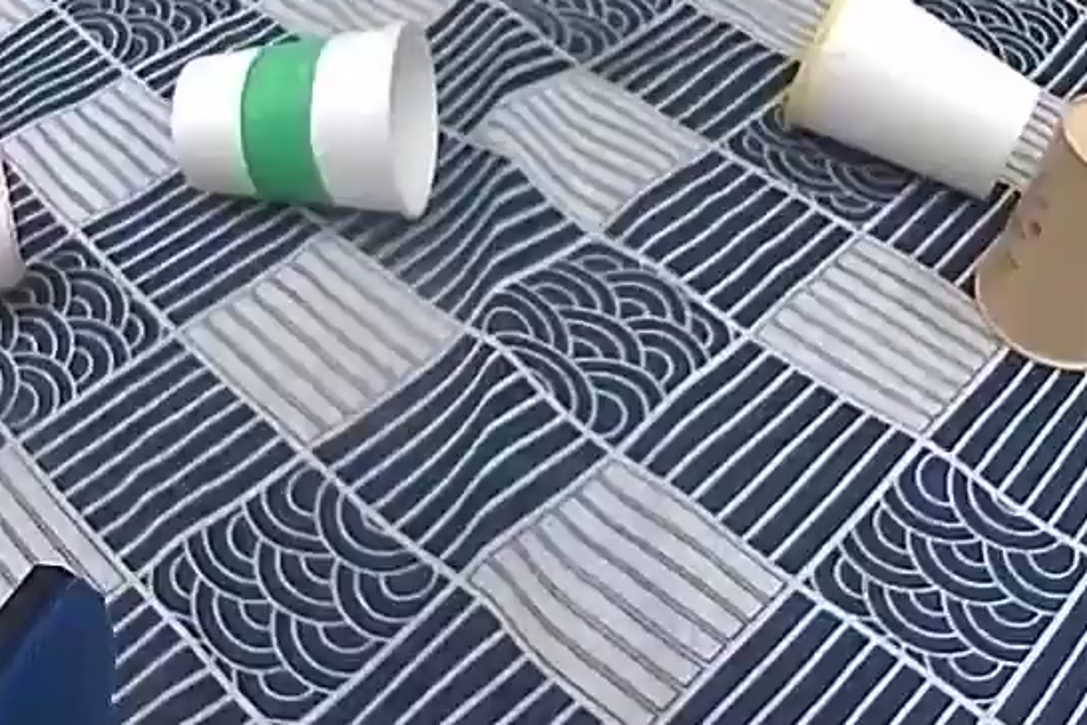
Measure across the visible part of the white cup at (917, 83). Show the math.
True size ≈ 6.0 cm
Endpoints: (883, 157), (945, 24)
Apparent size = √((945 - 883)² + (157 - 24)²) = 147 px
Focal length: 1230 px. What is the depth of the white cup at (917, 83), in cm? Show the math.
Distance = focal length · true size / apparent size = 1230 · 6.0 / 147 = 50.2 cm
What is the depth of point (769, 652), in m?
0.351
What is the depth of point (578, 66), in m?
0.550
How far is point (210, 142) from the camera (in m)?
0.445
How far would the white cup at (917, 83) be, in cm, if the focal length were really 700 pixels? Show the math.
Distance = focal length · true size / apparent size = 700 · 6.0 / 147 = 28.6 cm
